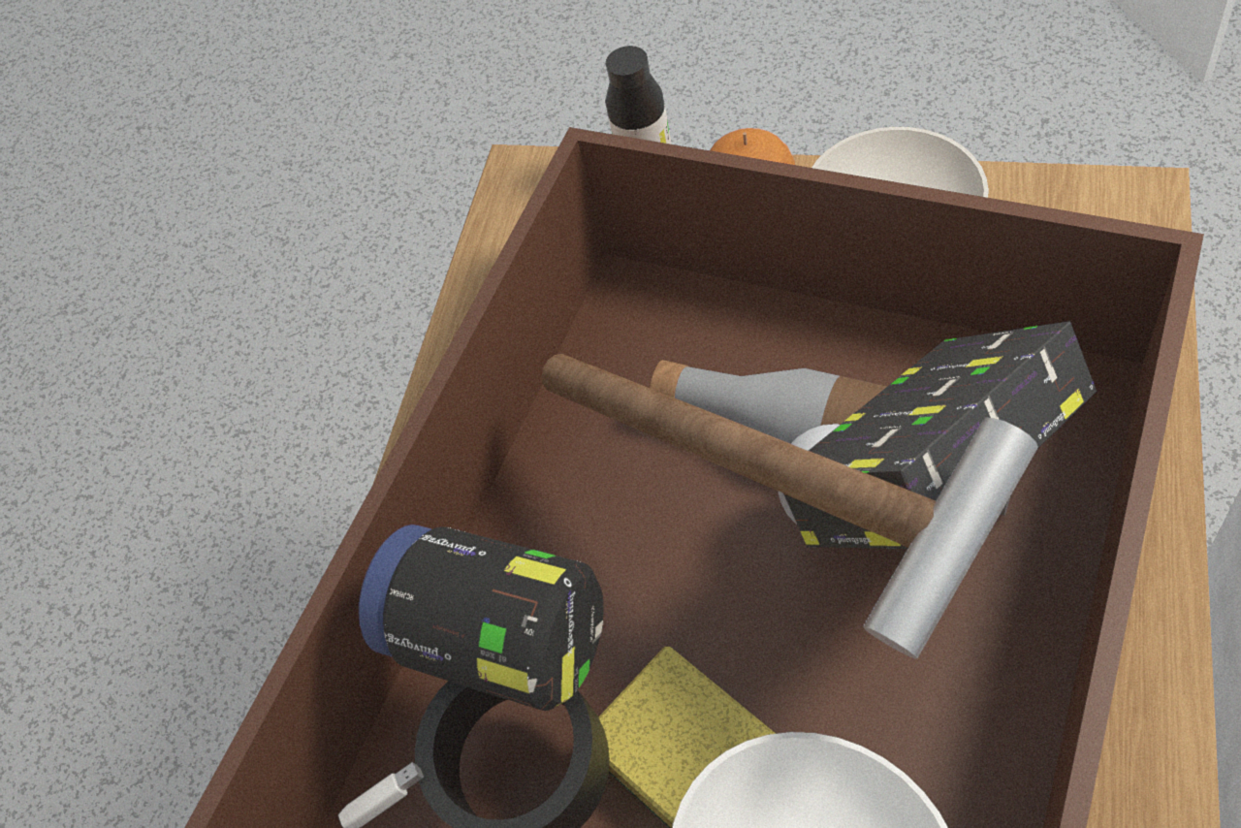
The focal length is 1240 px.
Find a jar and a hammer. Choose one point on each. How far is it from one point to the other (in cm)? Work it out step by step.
Jar: at (483, 614), depth ≈ 60.5 cm
Hammer: at (838, 489), depth ≈ 59.0 cm
Difference in the image plane ≈ 18.1 cm
Depth difference = 60.5 − 59.0 = 1.5 cm
Straight-line distance = √(difference in the image plane² + depth difference²) = √(18.1² + 1.5²) = 18.2 cm
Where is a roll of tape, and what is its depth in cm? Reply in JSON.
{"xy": [449, 743], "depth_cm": 68.2}
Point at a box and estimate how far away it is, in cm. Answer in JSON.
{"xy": [947, 416], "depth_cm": 61.6}
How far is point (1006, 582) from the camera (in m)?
0.736
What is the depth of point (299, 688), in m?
0.660
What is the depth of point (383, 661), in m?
0.743
